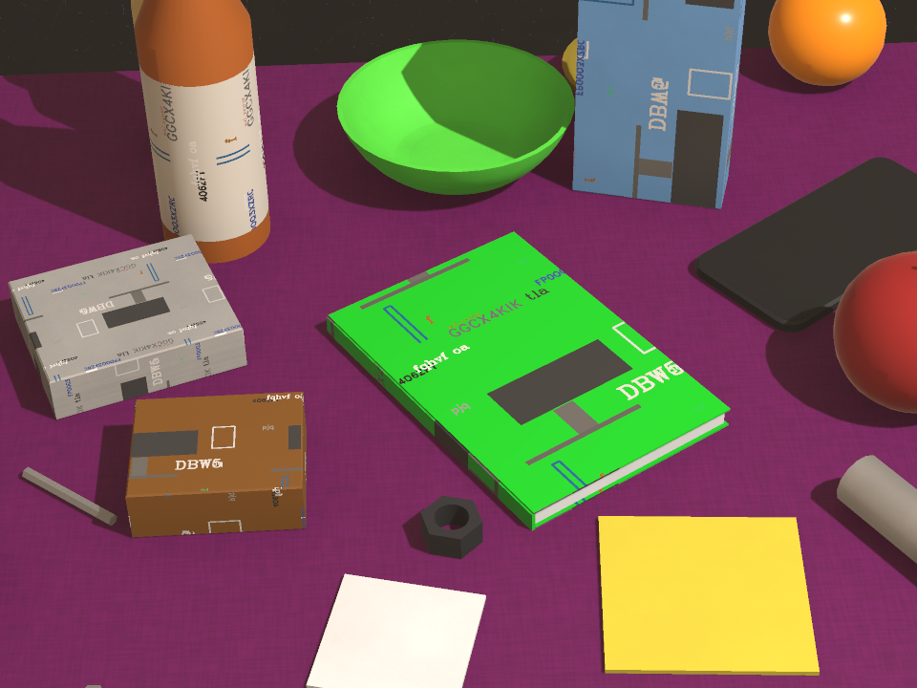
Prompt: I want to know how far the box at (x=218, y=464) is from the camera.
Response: Its depth is about 89.1 cm.

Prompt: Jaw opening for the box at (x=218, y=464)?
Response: 8.3 cm, roughly.

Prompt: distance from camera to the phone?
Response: Roughly 104.3 cm from the viewpoint.

